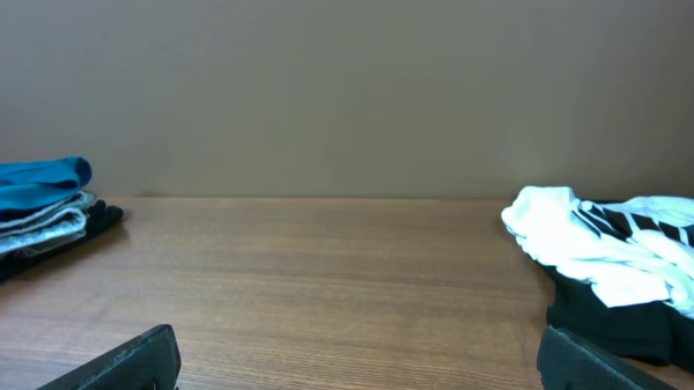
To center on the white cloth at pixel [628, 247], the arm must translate right.
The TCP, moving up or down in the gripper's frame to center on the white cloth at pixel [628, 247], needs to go 13.6cm down.
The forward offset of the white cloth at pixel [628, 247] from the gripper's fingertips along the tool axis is 27.9cm.
